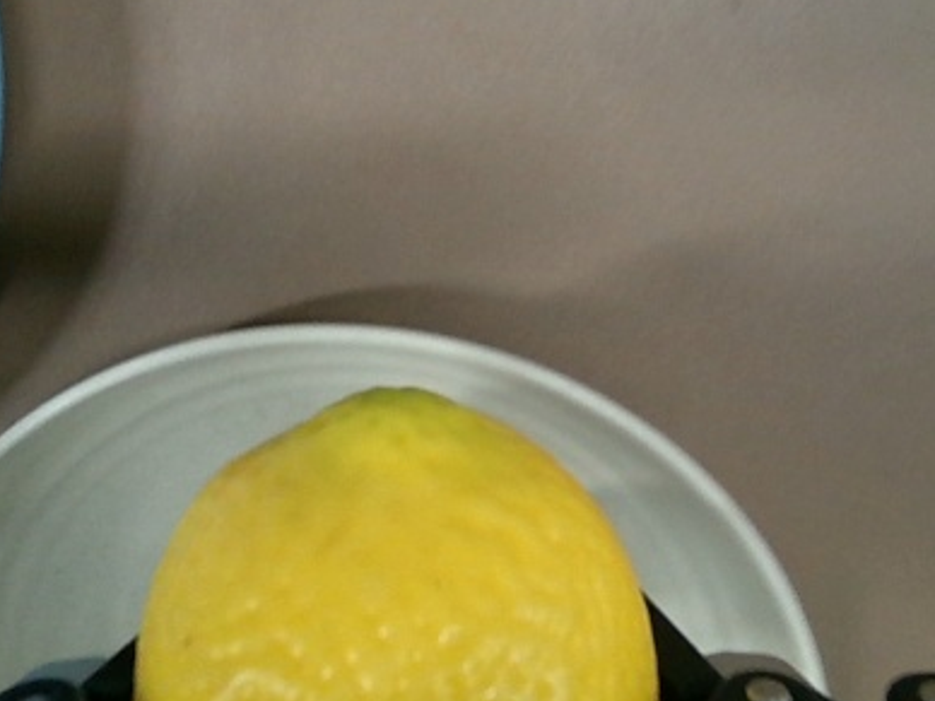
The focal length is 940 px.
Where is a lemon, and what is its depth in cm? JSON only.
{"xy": [398, 617], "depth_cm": 9.7}
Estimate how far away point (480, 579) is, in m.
0.102
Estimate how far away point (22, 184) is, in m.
0.198
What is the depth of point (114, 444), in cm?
20.3
